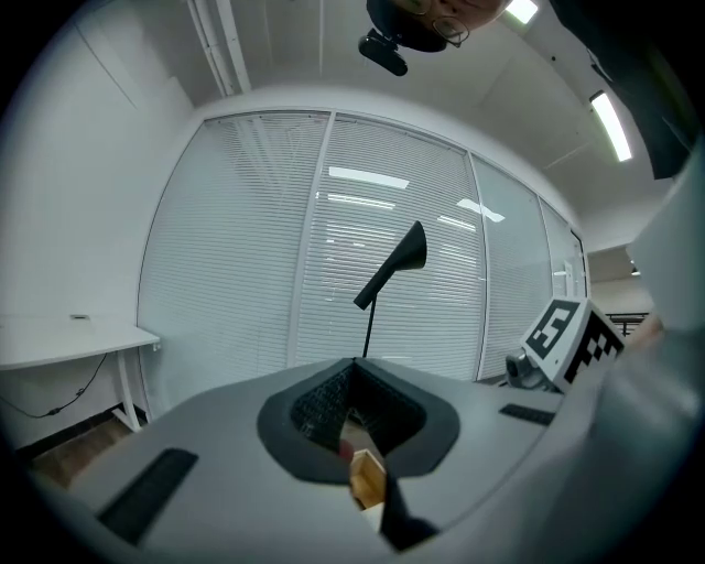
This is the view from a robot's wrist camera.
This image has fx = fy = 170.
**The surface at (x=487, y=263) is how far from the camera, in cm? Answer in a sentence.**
The camera sees the surface at (x=487, y=263) at a depth of 86.1 cm.

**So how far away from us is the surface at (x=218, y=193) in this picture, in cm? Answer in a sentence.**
Relative to the camera, the surface at (x=218, y=193) sits at a depth of 70.8 cm.

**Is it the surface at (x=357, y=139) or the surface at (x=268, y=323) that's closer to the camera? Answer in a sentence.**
Between the surface at (x=357, y=139) and the surface at (x=268, y=323), the one closer to the camera is the surface at (x=268, y=323).

